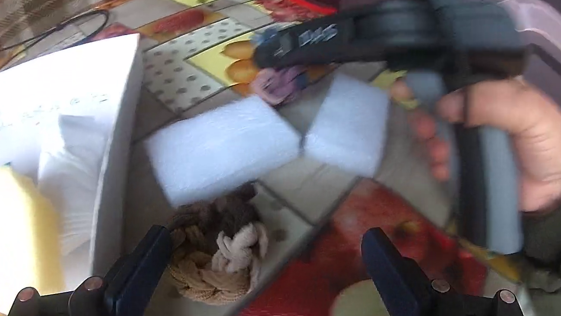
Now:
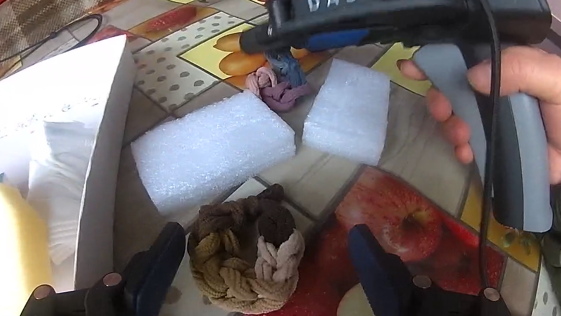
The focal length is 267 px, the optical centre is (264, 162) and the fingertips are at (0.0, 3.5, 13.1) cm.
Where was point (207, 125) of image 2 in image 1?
[219, 126]
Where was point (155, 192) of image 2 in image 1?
[169, 188]
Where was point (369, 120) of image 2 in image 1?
[366, 135]
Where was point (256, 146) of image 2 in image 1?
[265, 149]
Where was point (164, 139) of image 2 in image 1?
[178, 138]
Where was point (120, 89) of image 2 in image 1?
[132, 88]
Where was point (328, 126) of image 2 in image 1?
[328, 138]
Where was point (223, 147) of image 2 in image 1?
[235, 148]
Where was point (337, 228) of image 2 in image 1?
[333, 233]
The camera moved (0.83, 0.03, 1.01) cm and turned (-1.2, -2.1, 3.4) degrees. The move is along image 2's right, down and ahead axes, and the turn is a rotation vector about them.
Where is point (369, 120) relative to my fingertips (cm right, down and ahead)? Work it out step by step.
Same point in image 1: (366, 135)
Lens distortion: small
Without the rotation = (366, 135) rotated by (1.2, 2.1, -3.4) degrees = (376, 122)
Shift in x = 376 - 369 = 7 px, too small to triangulate
Depth ~ 15.5 cm
Right of the camera ~ 6.5 cm
Down from the camera ~ -2.6 cm
From the fingertips = (right, down, depth) - fingertips = (6.5, -2.6, 15.5) - (0.0, 3.5, 13.1) = (6.5, -6.1, 2.4) cm
Would the fingertips close on that exact spot? no
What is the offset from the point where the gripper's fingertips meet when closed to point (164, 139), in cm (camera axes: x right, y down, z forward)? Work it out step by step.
Same point in image 1: (178, 138)
Lens distortion: too large to triangulate
Depth ~ 14.6 cm
Right of the camera ~ -5.8 cm
Down from the camera ~ -1.3 cm
From the fingertips = (right, down, depth) - fingertips = (-5.8, -1.3, 14.6) - (0.0, 3.5, 13.1) = (-5.8, -4.8, 1.5) cm
Would the fingertips close on that exact spot? no
